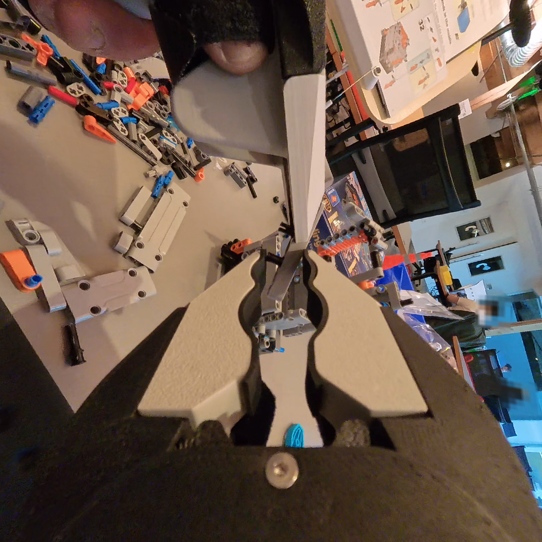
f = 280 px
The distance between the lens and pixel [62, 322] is 170 mm.
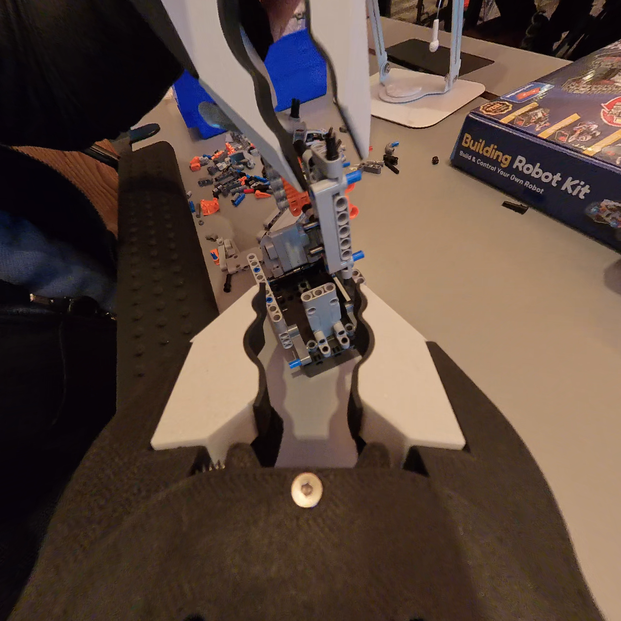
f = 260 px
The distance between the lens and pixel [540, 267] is 242 mm.
